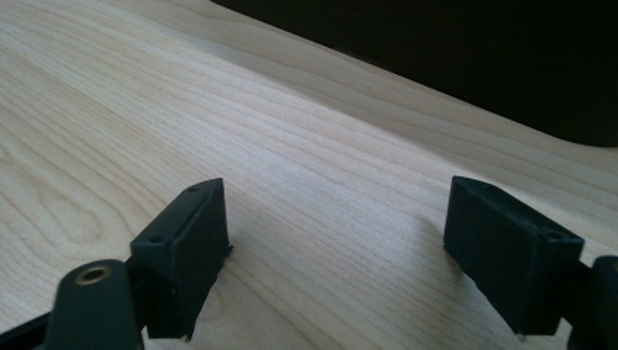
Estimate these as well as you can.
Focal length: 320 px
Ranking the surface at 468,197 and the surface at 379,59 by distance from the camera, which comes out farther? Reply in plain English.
The surface at 379,59 is further away.

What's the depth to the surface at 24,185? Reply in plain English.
Looks like 11.6 cm.

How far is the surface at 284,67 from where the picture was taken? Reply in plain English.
Estimated at 14.5 cm.

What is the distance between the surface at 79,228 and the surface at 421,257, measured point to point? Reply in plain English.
Best guess: 11.6 cm.

